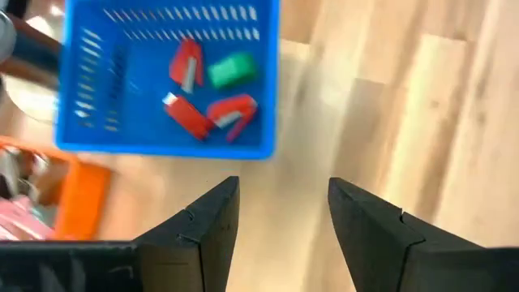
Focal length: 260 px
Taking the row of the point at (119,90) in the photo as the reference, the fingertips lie below it.
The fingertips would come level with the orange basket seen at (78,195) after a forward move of 7.3 cm.
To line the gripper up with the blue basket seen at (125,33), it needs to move 12.8 cm to the left.
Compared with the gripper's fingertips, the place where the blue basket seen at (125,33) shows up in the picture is higher.
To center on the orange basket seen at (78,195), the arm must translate left.
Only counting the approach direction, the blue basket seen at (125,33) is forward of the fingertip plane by 14.7 cm.
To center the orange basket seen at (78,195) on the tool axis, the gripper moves 14.7 cm to the left and 4.4 cm down.
